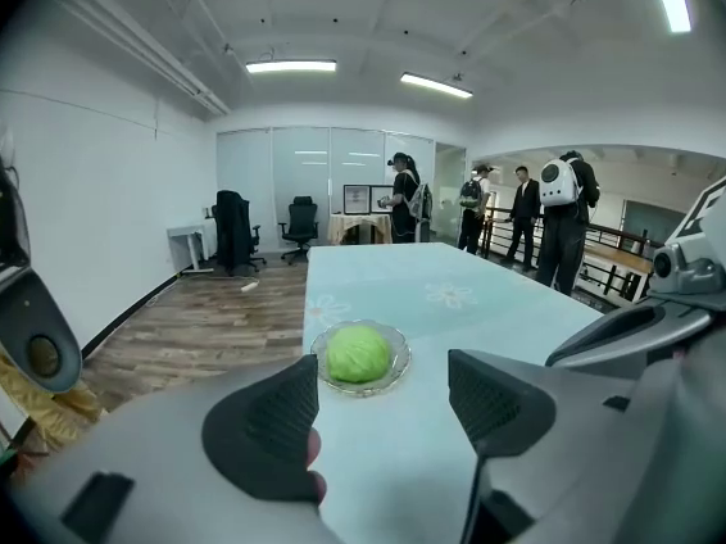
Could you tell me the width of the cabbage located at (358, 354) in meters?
Roughly 0.092 metres.
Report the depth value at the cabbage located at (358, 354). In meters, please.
Roughly 0.260 metres.
